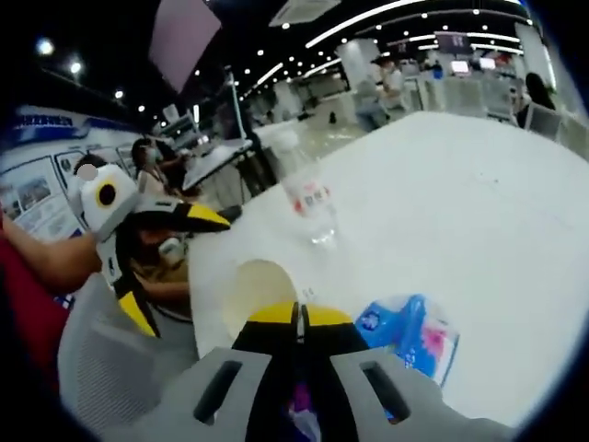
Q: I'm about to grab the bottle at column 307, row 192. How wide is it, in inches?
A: 2in
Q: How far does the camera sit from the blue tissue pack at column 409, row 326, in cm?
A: 11cm
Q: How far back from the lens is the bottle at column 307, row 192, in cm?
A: 26cm
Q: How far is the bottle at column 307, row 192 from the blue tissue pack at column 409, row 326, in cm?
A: 20cm
